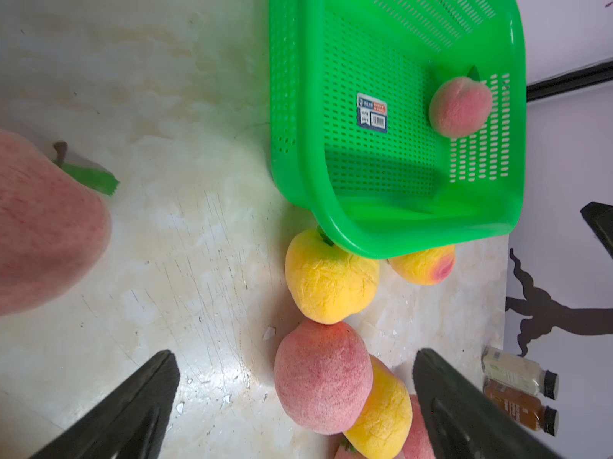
(1) does the gripper's pointing line pass within 50 mm of the pink peach
Answer yes or no.
Solution: no
(2) Determine the axial distance between the fingertips and the pink peach.
Solution: 13 mm
